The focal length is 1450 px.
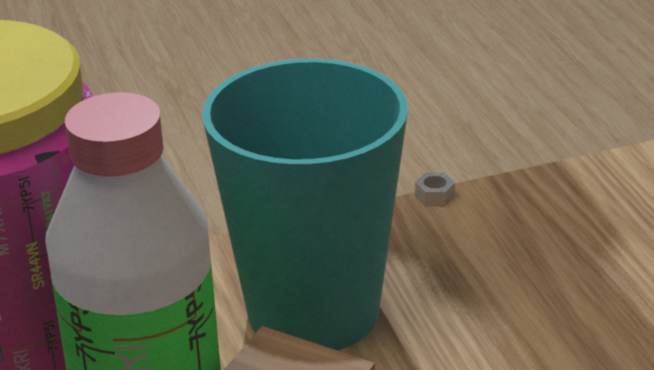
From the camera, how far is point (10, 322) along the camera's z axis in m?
0.531

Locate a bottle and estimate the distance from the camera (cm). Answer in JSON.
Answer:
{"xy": [129, 247], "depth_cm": 46.1}

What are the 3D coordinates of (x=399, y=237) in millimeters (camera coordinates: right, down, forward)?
(32, 24, 649)

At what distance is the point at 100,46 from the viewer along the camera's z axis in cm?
223.2

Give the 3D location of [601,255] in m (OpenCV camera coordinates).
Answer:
(0.120, 0.031, 0.634)

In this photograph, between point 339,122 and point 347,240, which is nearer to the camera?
point 347,240

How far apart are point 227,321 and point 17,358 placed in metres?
0.097

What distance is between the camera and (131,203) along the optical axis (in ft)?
1.506

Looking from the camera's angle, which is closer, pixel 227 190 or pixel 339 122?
pixel 227 190

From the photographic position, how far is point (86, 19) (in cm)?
230.9

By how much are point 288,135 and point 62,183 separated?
113 mm

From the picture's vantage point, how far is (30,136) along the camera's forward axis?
0.501m

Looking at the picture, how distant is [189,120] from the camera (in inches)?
80.33

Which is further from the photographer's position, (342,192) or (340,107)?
(340,107)

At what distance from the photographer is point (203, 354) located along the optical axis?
0.496 meters

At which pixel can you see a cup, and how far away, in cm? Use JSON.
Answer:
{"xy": [311, 206], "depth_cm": 53.3}

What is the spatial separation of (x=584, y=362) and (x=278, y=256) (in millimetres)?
130

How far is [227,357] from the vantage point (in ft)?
1.915

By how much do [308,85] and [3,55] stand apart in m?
0.125
